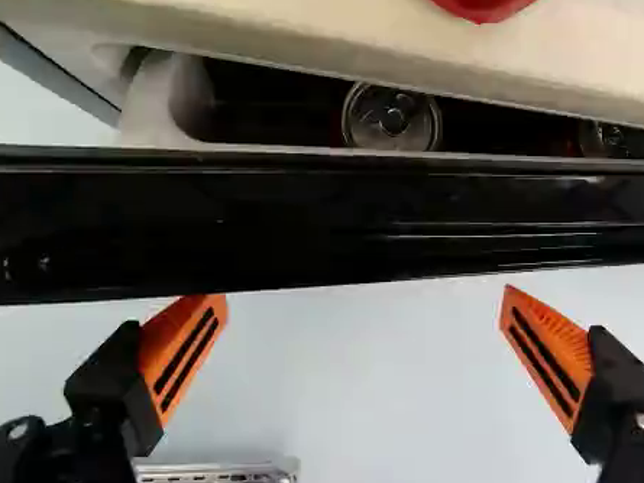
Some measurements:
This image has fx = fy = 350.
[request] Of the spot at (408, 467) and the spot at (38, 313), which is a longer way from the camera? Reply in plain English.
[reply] Of the spot at (408, 467) and the spot at (38, 313), the one sitting further away is the spot at (408, 467).
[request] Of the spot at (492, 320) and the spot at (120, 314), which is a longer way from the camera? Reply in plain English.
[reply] Of the spot at (492, 320) and the spot at (120, 314), the one sitting further away is the spot at (492, 320).
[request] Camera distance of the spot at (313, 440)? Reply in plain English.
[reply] The spot at (313, 440) is at a depth of 917 millimeters.
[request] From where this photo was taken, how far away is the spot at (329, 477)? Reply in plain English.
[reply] In camera coordinates, the spot at (329, 477) has a depth of 924 millimeters.
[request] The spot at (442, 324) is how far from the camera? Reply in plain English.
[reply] The camera's distance to the spot at (442, 324) comes out to 955 millimeters.
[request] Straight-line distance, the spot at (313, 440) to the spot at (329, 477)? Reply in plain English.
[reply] The spot at (329, 477) lies at a distance from the spot at (313, 440) of about 109 millimeters.
